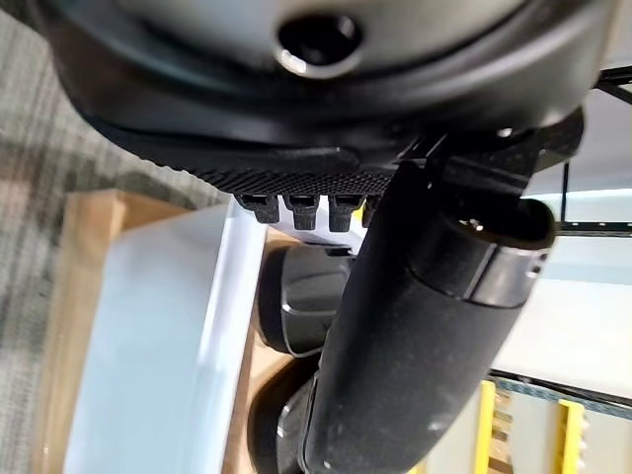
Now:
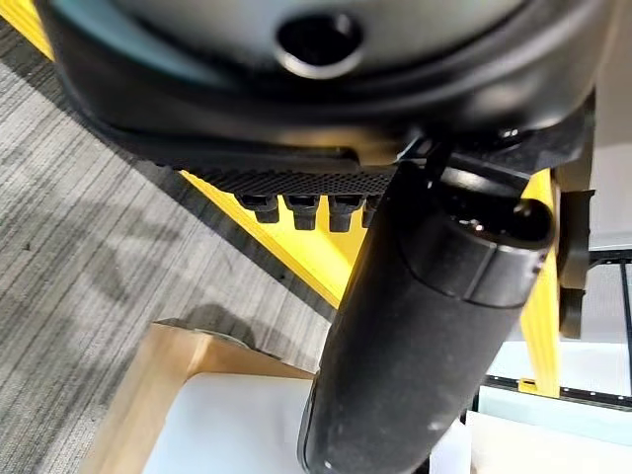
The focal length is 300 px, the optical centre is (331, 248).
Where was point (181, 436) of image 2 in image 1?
[115, 282]
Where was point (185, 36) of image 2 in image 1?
on the gripper
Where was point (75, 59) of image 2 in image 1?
on the gripper
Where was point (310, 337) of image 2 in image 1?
hidden
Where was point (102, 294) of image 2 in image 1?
out of view
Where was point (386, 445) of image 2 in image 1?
on the gripper
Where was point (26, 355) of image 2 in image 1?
out of view
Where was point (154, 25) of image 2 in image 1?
on the gripper
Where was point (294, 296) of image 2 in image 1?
hidden
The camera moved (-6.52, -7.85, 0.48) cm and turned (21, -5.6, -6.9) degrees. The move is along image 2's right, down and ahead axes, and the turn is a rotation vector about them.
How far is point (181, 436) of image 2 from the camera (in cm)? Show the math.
In image 1: (115, 282)
Lens distortion: small
Corrected for the turn = (115, 282) rotated by (-21, 5.6, 6.9) degrees = (130, 370)
Parallax in y = 370 - 436 = -66 px
Pixels from centre = 370 - 248 = 122 px
Depth = (focal length * move down - pixels from centre * move ahead) / parallax = (300 * (-7.85) - 122 * 0.48) / (-66) = (-2355 - 58.56) / (-66) = -2413.56 / (-66) = 36.6 cm
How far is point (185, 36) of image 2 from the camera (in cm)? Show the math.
In image 1: it moves with the camera, so can't triangulate
Depth ≈ 4.2 cm
